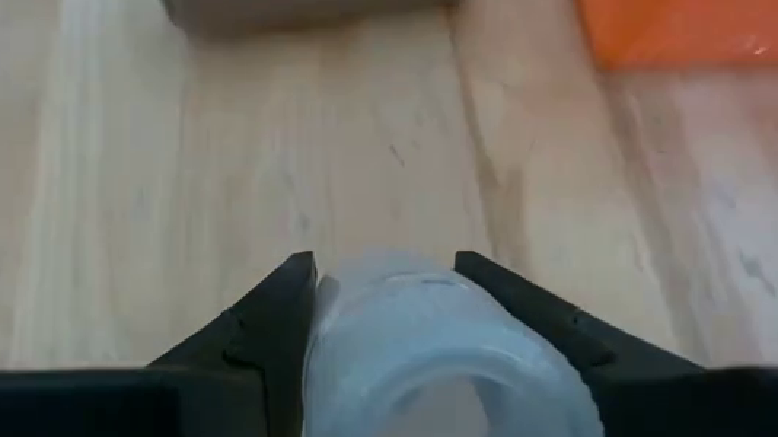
Determine the left-right offset of the small white bottle located at (440, 350) from the fingertips.
Answer: right 0.004 m
Tell me how far into the scene the small white bottle located at (440, 350) sits, measured from the camera.
Answer: 0.067 m
